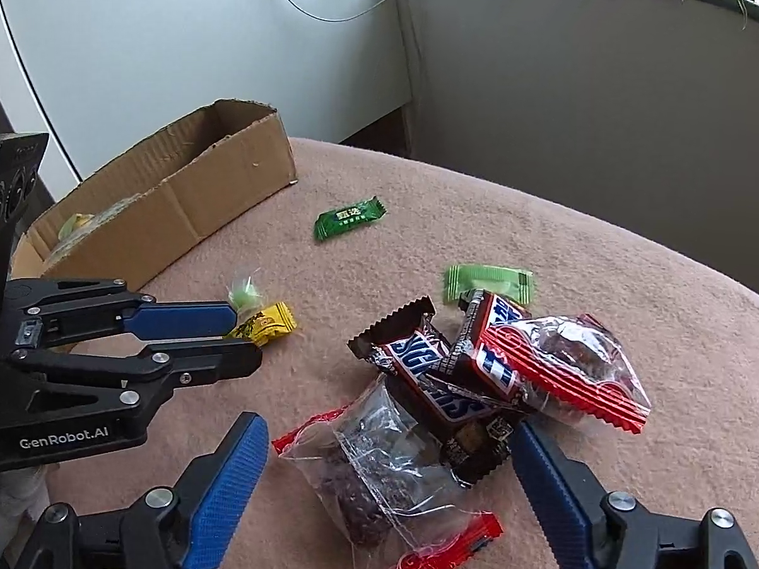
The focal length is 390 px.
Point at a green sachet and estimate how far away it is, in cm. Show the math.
Pixel: (511, 282)
Opposite edges: (445, 283), (533, 286)
Apparent span = √((533 − 445)² + (286 − 283)²) = 88 px
True span ≈ 4.7 cm
Depth = focal length × true span / apparent span = 390 × 4.7 / 88 = 20.8 cm
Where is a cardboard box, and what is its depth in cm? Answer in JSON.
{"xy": [224, 157], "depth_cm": 24.2}
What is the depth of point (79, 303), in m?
0.144
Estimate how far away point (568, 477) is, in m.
0.081
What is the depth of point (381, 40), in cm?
58.3
